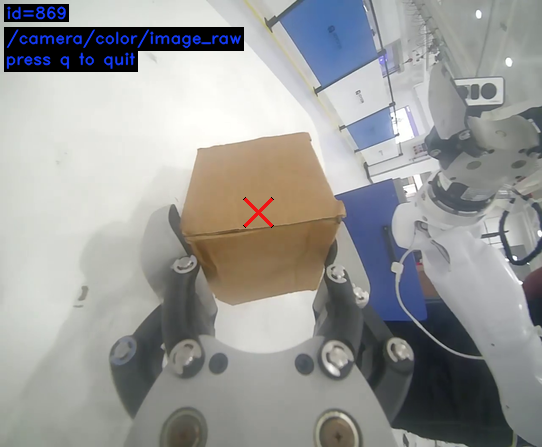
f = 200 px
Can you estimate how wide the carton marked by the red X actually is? 7.5 centimeters.
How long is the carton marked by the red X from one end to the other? 10.8 centimeters.
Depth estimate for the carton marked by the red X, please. 9.7 centimeters.
